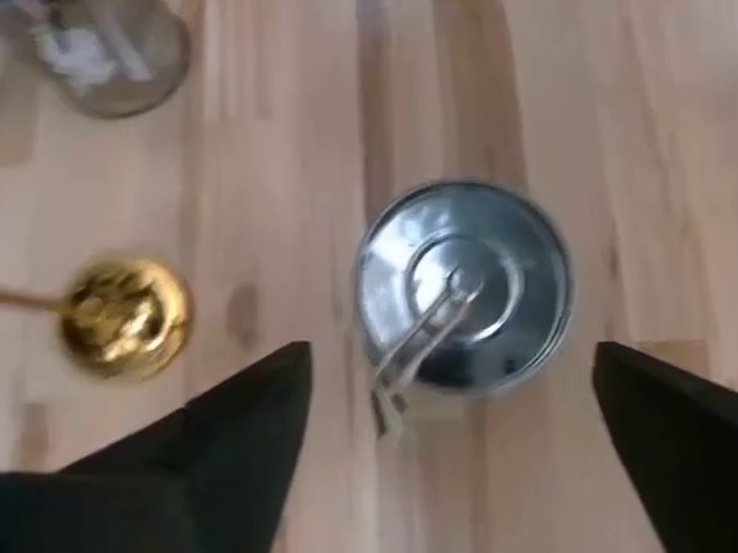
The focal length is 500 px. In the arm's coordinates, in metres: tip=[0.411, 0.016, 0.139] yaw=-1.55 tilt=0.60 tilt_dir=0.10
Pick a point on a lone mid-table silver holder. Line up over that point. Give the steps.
Lone mid-table silver holder: at (463, 289)
Going straight down, the gripper lands at: (457, 374)
Error right in the image ≈ 0.003 m
Error up in the image ≈ 0.028 m
Image right, in the arm's axes = (cos(yaw), sin(yaw)) = (cos(-1.55), sin(-1.55)) = (0.021, -1.000)
Image up, in the arm's axes = (-sin(yaw), cos(yaw)) = (1.000, 0.021)
Move = error right × image right + error up × image up = 0.003 × (0.021, -1.000) + 0.028 × (1.000, 0.021) = (0.028, -0.002) m
Target = tip + move = (0.411, 0.016) + (0.028, -0.002) = (0.439, 0.014) m
Distance to move = √(0.028² + (-0.002)²) = 0.028 m
Already lined up (within 0.02 m)? 0.028 ≥ 0.02, so no
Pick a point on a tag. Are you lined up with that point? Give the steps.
Tag: at (414, 344)
Going straight down, the gripper lands at: (457, 374)
Error right in the image ≈ -0.014 m
Error up in the image ≈ 0.009 m
Image right, in the arm's axes = (cos(yaw), sin(yaw)) = (cos(-1.55), sin(-1.55)) = (0.021, -1.000)
Image up, in the arm's axes = (-sin(yaw), cos(yaw)) = (1.000, 0.021)
Move = error right × image right + error up × image up = -0.014 × (0.021, -1.000) + 0.009 × (1.000, 0.021) = (0.009, 0.014) m
Target = tip + move = (0.411, 0.016) + (0.009, 0.014) = (0.420, 0.030) m
Distance to move = √(0.009² + 0.014²) = 0.017 m
Lined up (within 0.02 m)? 0.017 < 0.02, so yes
